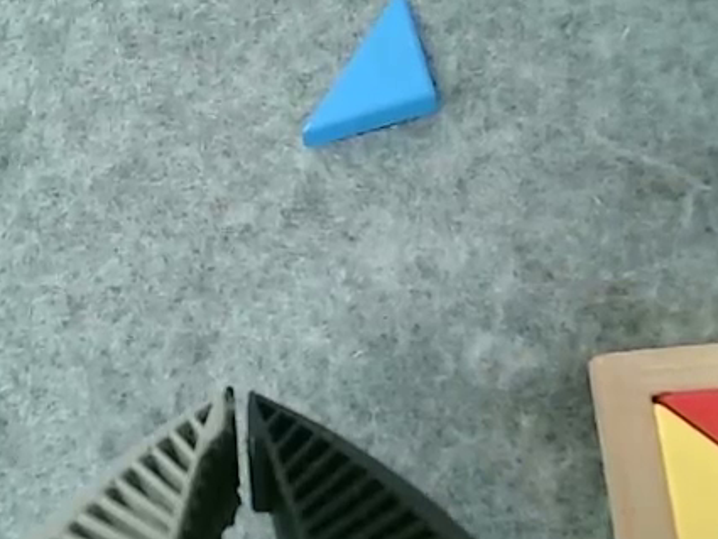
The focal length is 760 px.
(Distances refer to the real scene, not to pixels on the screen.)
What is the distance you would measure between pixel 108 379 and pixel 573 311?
0.352 ft

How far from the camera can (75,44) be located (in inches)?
8.13

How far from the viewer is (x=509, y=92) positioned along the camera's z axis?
184 mm

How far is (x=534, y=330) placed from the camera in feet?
0.55

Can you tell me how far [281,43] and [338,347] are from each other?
0.08 metres

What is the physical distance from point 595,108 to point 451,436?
8.1cm

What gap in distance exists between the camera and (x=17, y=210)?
0.20 m

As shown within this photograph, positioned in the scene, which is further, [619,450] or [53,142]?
[53,142]

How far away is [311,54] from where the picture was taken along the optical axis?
0.20m

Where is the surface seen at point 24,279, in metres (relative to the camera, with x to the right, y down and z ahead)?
(-0.084, 0.002, 0.188)

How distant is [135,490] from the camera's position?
10.0 centimetres

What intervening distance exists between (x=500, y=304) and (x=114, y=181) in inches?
3.98

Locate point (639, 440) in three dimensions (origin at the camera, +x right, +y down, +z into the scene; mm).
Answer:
(56, 34, 154)

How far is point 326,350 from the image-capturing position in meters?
0.17

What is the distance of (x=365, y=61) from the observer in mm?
190

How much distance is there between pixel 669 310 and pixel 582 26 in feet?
0.23

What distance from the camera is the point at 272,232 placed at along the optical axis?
0.600 feet

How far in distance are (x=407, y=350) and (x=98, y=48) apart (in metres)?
0.12

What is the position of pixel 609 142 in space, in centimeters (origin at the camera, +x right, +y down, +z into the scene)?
(5.6, -2.8, 17.7)
